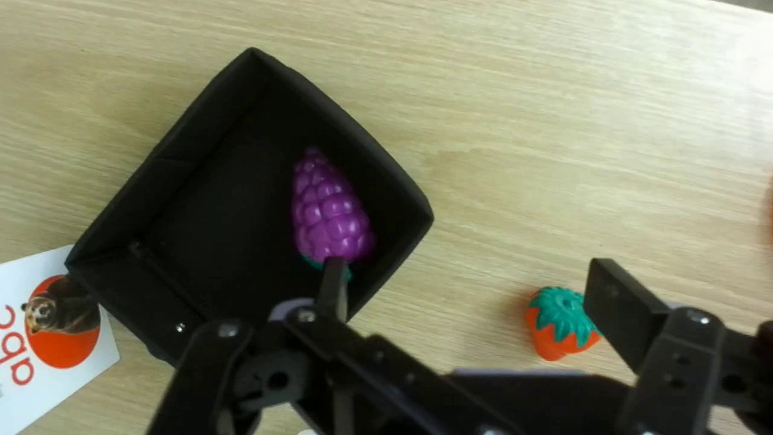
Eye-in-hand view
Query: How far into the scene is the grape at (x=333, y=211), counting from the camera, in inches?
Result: 10.1
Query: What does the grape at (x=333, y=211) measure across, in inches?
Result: 1.7
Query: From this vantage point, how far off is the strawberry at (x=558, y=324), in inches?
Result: 10.4
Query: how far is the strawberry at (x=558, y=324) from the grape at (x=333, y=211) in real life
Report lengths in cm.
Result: 15.0
